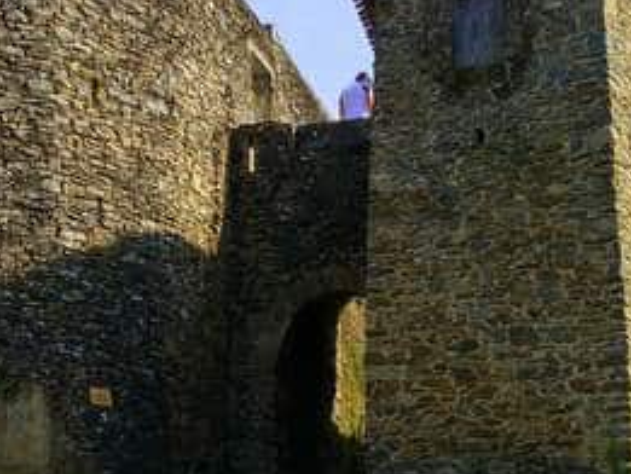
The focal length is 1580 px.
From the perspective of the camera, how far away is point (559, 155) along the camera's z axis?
18204mm

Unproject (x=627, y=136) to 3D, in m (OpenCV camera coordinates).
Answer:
(3.64, -1.17, 18.41)

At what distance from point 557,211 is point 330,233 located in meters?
5.76

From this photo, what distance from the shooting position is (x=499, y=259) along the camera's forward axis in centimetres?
1821

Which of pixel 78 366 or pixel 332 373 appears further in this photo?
pixel 332 373

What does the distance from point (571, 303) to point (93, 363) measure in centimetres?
646

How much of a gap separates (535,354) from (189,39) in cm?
806

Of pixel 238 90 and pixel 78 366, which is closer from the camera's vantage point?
pixel 78 366

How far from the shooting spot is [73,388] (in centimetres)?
2019

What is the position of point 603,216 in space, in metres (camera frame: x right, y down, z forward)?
(3.24, -0.23, 17.79)

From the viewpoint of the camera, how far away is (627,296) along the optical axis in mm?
17527

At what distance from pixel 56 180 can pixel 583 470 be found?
26.1 feet

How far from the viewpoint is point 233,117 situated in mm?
24414

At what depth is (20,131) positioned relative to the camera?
20.5 metres

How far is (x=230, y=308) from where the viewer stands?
77.3ft

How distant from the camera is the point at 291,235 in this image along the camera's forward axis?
23543mm

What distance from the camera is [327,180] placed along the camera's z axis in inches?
927

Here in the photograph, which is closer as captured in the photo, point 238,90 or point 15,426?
point 15,426

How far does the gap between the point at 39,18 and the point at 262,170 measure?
4554 mm

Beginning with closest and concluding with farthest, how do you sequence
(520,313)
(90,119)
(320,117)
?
1. (520,313)
2. (90,119)
3. (320,117)

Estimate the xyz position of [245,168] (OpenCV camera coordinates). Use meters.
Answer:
(-1.06, -1.05, 24.11)

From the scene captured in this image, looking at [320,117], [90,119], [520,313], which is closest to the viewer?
[520,313]

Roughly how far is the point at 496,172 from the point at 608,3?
7.69 feet
